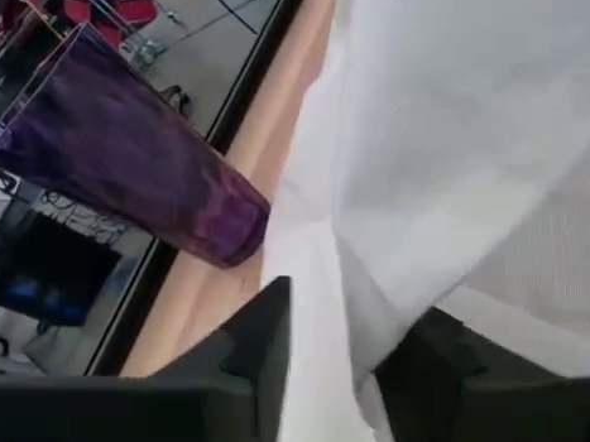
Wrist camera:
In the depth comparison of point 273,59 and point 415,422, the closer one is point 415,422.
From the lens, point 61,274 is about 214 cm away.
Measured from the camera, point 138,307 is 33 cm away.
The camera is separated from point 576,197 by 17 cm.
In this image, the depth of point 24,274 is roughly 203 cm.
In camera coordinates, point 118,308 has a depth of 33 cm.
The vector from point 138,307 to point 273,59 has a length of 28 cm.
